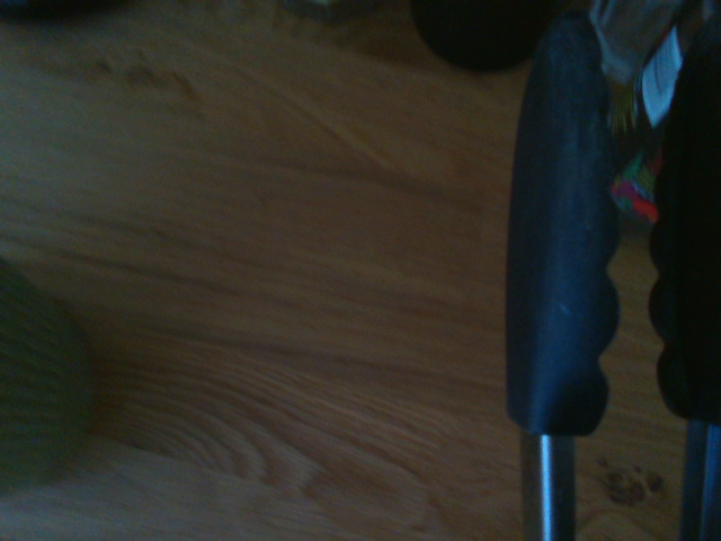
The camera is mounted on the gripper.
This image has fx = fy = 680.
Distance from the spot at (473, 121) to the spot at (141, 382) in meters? 0.199 m
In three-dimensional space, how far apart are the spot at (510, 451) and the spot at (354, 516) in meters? 0.074 m
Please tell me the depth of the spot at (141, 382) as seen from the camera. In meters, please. 0.308 m
